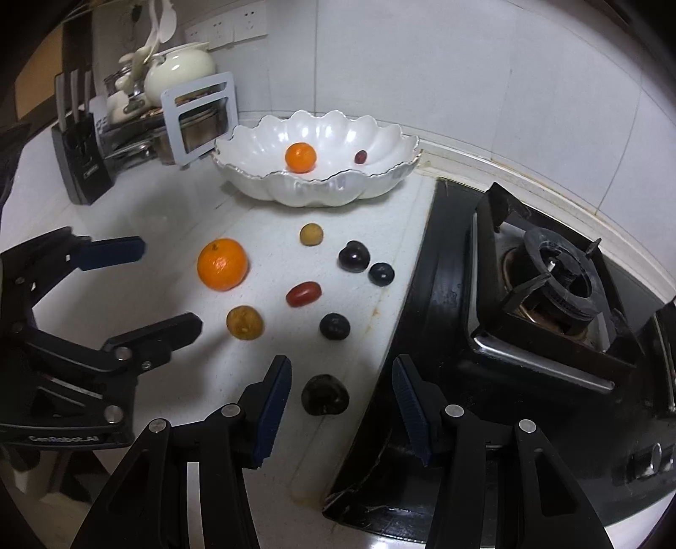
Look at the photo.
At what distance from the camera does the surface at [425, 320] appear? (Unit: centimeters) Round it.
20 centimeters

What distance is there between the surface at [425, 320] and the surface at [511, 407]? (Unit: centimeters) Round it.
10 centimeters

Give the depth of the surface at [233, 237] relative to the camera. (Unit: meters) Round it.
0.27 meters

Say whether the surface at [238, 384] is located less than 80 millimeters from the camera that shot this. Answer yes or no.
No

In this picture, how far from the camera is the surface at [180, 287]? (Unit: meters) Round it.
0.22 meters

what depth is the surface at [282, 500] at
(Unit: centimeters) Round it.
12 centimeters

